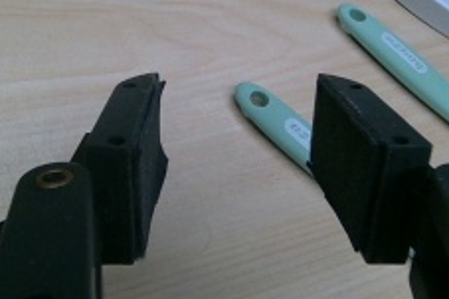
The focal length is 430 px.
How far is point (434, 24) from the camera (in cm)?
21.2
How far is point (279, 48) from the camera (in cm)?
17.8
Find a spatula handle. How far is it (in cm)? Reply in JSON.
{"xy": [434, 86], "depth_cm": 18.0}
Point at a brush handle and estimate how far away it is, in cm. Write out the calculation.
Location: (275, 117)
Opposite edges: (265, 137), (290, 109)
Apparent size = √((290 - 265)² + (137 - 109)²) = 38 px
True size ≈ 1.4 cm
Distance from the camera = focal length · true size / apparent size = 430 · 1.4 / 38 = 15.8 cm
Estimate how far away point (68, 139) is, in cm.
13.4
